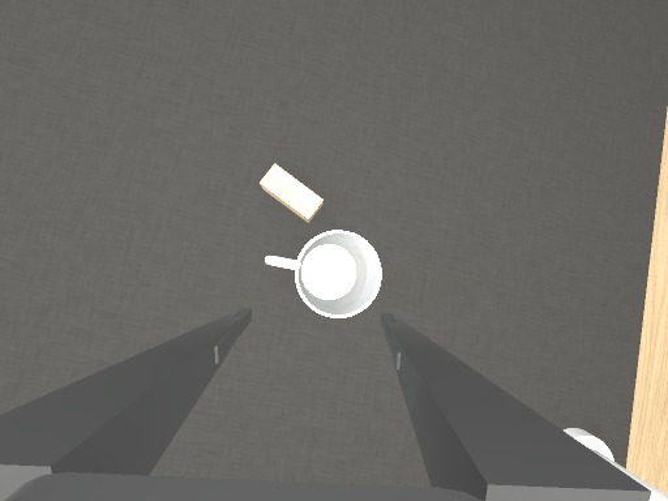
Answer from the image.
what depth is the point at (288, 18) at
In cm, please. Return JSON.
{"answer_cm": 36.0}
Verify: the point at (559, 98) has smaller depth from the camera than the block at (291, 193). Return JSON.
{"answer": false}
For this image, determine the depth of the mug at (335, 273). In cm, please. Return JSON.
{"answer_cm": 33.6}
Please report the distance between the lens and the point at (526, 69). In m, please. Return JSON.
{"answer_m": 0.397}
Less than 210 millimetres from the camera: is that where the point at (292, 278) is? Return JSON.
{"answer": false}
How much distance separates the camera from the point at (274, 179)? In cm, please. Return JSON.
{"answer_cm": 31.4}
